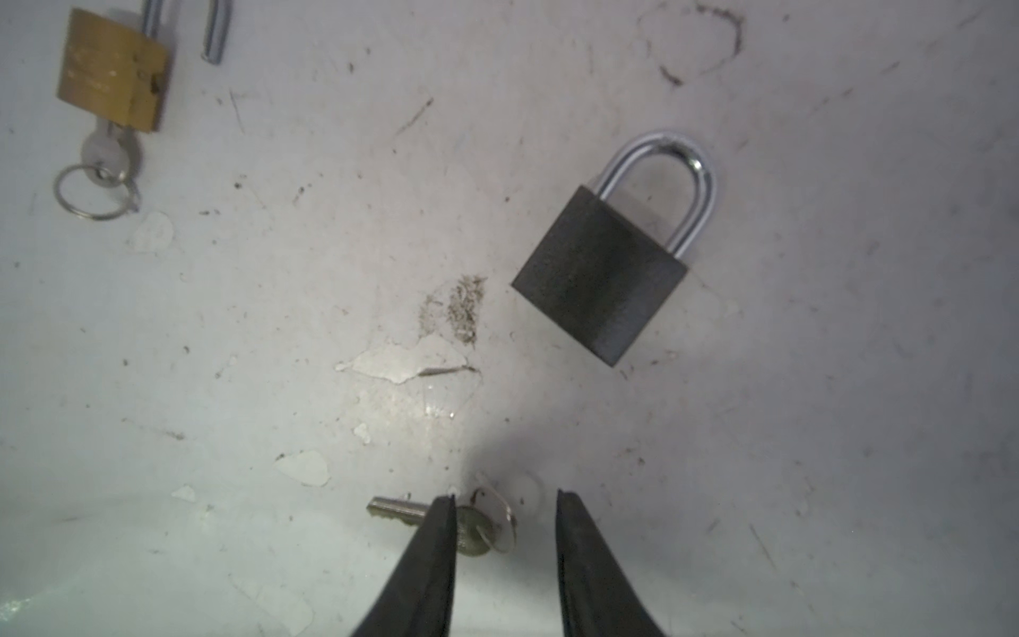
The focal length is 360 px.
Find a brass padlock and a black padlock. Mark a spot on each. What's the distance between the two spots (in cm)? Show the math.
Brass padlock: pixel (114, 62), depth ≈ 9.9 cm
Black padlock: pixel (599, 277), depth ≈ 8.4 cm
Difference in the image plane ≈ 14.2 cm
Depth difference = 9.9 − 8.4 = 1.5 cm
Straight-line distance = √(difference in the image plane² + depth difference²) = √(14.2² + 1.5²) = 14.3 cm
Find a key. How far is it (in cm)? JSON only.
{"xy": [475, 527], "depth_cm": 10.5}
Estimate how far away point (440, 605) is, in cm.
7.5
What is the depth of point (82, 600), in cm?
12.8
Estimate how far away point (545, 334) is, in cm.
9.9
